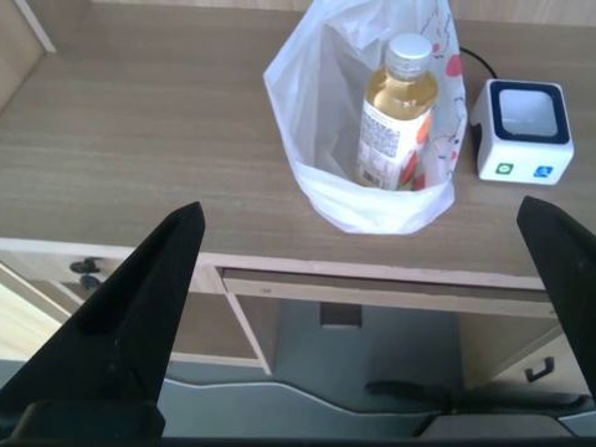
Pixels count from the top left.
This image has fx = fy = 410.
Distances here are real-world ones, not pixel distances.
point <46, 308> distance from point <407, 229> ... 60 centimetres
sensor-to-point <392, 155> distance ... 41 centimetres
less depth (point <46, 308> vs point <529, 71>) ... Point <529, 71>
point <407, 229>/point <384, 329> farther from lens ... Point <384, 329>
camera range to point <273, 85> ... 45 centimetres
measured distance point <529, 71> to point <352, 355> ... 75 centimetres
